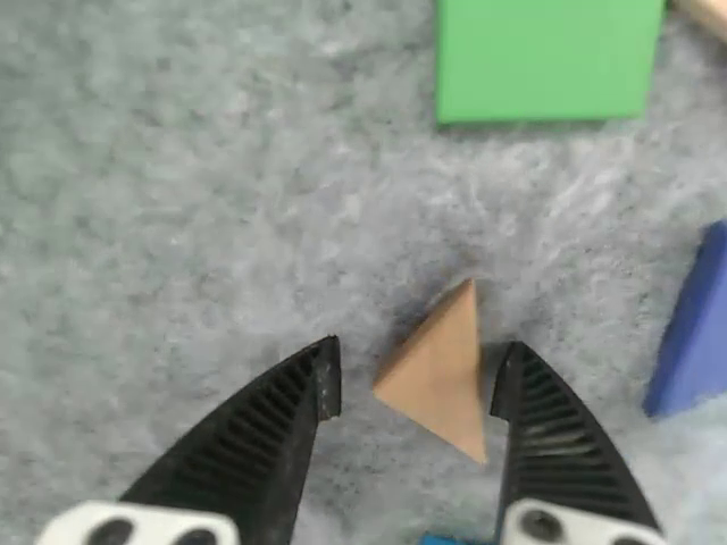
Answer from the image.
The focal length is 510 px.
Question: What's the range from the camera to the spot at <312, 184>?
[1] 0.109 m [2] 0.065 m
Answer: [1] 0.109 m

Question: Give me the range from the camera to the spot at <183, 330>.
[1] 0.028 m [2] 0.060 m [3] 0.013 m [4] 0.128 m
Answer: [4] 0.128 m

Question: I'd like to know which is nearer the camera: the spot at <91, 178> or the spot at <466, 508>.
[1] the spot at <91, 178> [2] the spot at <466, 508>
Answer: [1] the spot at <91, 178>

